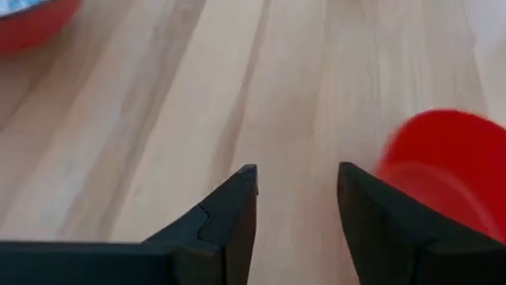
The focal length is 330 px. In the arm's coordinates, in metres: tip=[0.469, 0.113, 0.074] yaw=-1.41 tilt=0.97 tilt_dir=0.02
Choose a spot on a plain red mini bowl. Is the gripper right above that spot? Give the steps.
Plain red mini bowl: pixel (474, 174)
Spot straight below the gripper: (255, 233)
Error right in the image ≈ 0.129 m
Error up in the image ≈ 0.037 m
Image right, in the arm's axes = (cos(yaw), sin(yaw)) = (cos(-1.41), sin(-1.41)) = (0.160, -0.987)
Image up, in the arm's axes = (-sin(yaw), cos(yaw)) = (0.987, 0.160)
Move = error right × image right + error up × image up = 0.129 × (0.160, -0.987) + 0.037 × (0.987, 0.160) = (0.057, -0.121) m
New position = tip + move = (0.469, 0.113) + (0.057, -0.121) = (0.526, -0.008) m
Length of the move = √(0.057² + (-0.121)²) = 0.134 m
Lined up (within 0.02 m)? 0.134 ≥ 0.02, so no
